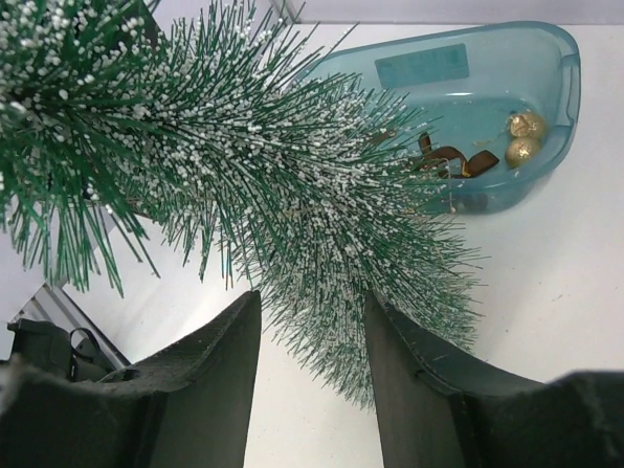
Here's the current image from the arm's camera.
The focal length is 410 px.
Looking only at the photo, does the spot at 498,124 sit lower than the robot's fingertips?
No
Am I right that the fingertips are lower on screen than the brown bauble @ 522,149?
Yes
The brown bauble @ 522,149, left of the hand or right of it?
Right
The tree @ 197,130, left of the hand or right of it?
Left
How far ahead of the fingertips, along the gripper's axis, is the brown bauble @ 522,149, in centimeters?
28.9 cm
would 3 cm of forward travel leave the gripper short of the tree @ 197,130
No
